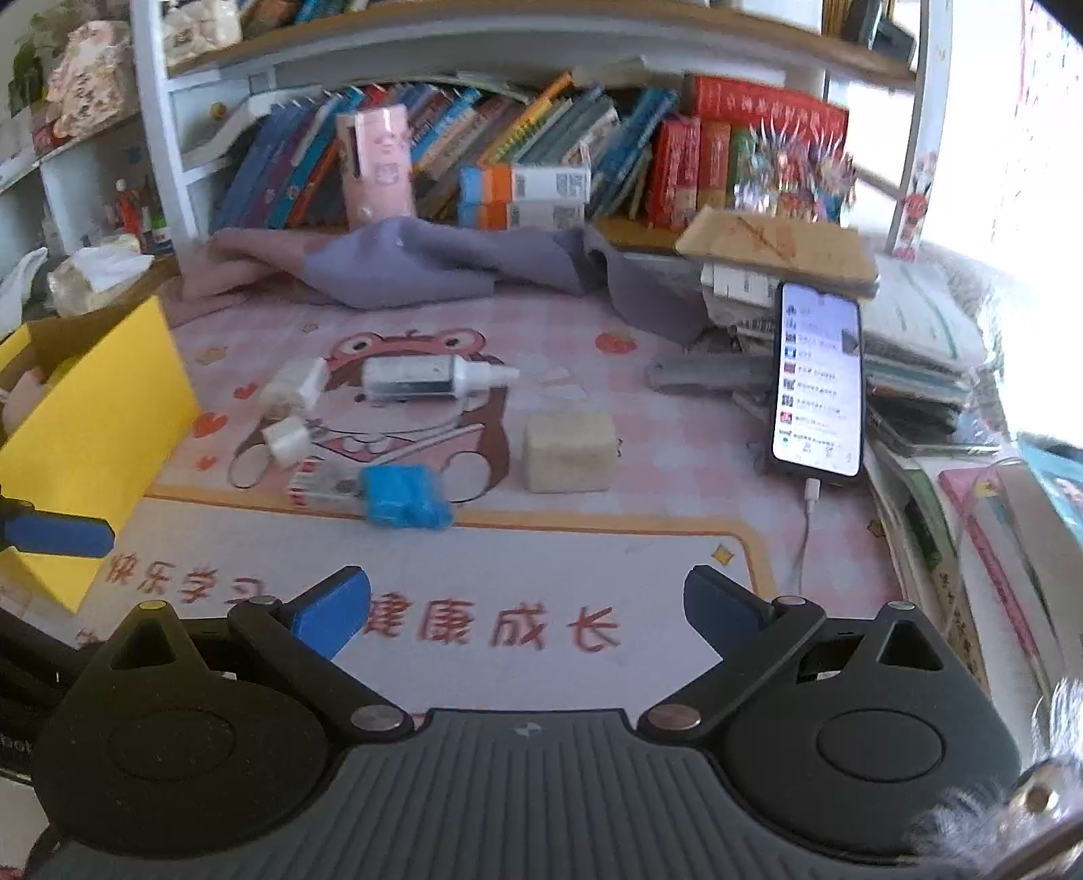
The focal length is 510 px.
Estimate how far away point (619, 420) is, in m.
0.36
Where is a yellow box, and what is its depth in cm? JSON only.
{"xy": [99, 438], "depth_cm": 25.3}
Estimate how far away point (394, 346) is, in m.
0.44
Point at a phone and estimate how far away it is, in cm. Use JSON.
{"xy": [818, 413], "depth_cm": 30.9}
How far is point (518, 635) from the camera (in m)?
0.24
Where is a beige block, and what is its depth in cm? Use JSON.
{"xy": [569, 450], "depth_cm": 28.7}
